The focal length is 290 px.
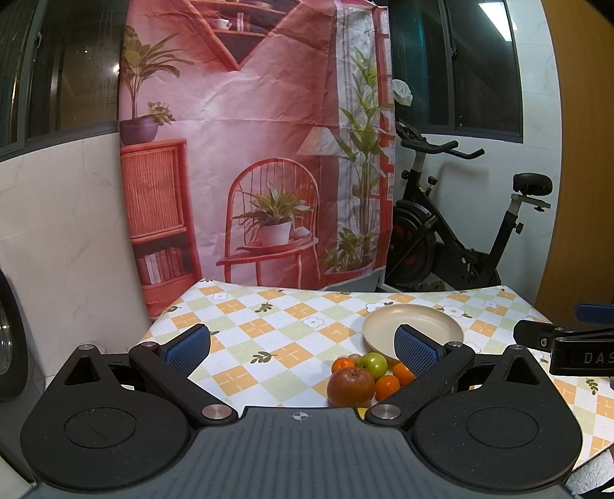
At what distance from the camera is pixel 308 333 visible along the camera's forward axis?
0.535 meters

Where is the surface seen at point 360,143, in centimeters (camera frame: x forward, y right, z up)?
(123.4, 28.0, 53.9)

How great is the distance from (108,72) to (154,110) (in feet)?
1.608

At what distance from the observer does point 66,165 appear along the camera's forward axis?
2.625 feet

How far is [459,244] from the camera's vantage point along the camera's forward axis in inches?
46.43

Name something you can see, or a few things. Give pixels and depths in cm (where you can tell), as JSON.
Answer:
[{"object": "brownish-red apple", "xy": [350, 387], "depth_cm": 33.5}, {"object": "plate", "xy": [413, 323]}, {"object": "green apple", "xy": [375, 365], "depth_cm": 38.9}, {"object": "white tiled wall", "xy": [65, 230], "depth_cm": 86.7}]

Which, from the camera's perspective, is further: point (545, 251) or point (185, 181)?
point (545, 251)

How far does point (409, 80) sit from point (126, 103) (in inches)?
73.95

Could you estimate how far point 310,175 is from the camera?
44.31 inches

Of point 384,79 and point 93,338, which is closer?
point 93,338

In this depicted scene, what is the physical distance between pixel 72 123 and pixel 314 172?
42.03 inches

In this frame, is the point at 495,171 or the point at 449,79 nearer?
the point at 495,171

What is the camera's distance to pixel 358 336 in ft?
1.717

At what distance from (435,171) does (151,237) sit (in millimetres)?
1595

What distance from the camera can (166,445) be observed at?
0.045 m

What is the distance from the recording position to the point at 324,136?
1.108 metres

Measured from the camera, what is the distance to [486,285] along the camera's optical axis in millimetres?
1198

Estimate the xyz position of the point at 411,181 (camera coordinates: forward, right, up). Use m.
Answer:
(1.446, 0.611, 0.427)
